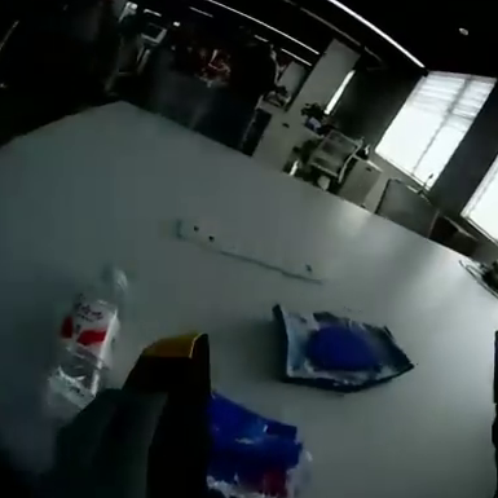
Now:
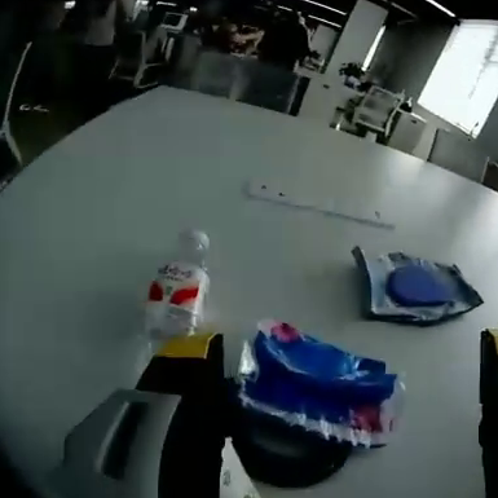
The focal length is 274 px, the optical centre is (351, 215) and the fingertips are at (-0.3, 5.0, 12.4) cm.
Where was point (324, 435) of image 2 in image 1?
[224, 495]
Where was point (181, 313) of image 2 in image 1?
[88, 355]
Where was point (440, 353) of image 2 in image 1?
[358, 421]
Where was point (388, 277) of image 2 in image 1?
[310, 338]
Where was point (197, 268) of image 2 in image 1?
[108, 310]
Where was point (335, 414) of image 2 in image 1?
[237, 476]
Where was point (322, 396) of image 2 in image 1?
[224, 456]
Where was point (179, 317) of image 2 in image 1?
[85, 359]
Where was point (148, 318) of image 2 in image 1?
[58, 353]
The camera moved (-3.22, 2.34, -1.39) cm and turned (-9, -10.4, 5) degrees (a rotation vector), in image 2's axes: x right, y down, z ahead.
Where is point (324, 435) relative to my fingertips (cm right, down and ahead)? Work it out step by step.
Same point in image 1: (224, 495)
Lens distortion: too large to triangulate
Depth ~ 15.9 cm
Right of the camera ~ -2.1 cm
Down from the camera ~ 16.8 cm
Offset = (right, down, depth) - fingertips = (-2.1, 16.8, 15.9) - (-0.3, 5.0, 12.4) = (-1.8, 11.8, 3.5) cm
Would the fingertips close on that exact spot? no
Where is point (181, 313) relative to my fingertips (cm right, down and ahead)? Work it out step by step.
Same point in image 1: (88, 355)
Lens distortion: too large to triangulate
Depth ~ 16.9 cm
Right of the camera ~ -12.9 cm
Down from the camera ~ 7.4 cm
Offset = (right, down, depth) - fingertips = (-12.9, 7.4, 16.9) - (-0.3, 5.0, 12.4) = (-12.6, 2.4, 4.5) cm
Would the fingertips close on that exact spot? no
